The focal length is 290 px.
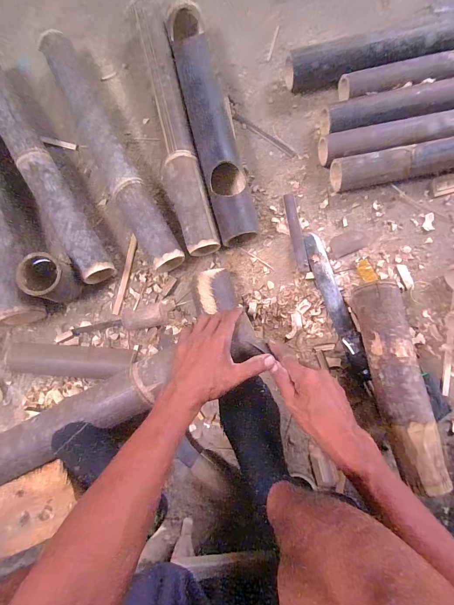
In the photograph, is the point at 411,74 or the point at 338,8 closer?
the point at 411,74

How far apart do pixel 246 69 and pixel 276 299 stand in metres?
0.498

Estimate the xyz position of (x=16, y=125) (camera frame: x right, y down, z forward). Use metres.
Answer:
(-0.407, -0.341, 0.568)

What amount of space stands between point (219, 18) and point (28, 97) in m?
0.442

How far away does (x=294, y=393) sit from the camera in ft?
1.301

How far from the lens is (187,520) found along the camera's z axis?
52.8 cm

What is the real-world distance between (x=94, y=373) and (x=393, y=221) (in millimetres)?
672

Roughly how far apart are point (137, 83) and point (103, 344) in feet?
1.865

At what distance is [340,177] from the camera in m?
0.561

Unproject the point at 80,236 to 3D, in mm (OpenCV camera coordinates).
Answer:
(-271, -121, 543)

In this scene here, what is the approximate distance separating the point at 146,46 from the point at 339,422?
0.752m

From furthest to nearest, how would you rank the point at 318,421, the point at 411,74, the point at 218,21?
the point at 218,21 > the point at 411,74 > the point at 318,421

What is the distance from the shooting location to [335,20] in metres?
0.658

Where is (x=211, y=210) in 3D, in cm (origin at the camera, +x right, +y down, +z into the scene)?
(-2.8, -17.4, 55.6)

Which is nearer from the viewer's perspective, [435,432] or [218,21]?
[435,432]

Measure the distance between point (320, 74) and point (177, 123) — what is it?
30.0cm

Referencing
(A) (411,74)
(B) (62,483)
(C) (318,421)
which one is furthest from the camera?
(A) (411,74)

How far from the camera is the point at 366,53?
1.844ft

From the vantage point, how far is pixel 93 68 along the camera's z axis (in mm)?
640

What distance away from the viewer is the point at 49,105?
65.1 cm

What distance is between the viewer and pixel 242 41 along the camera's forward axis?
2.077 ft

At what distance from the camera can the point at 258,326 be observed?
576 millimetres

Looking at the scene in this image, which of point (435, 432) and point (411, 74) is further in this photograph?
point (411, 74)
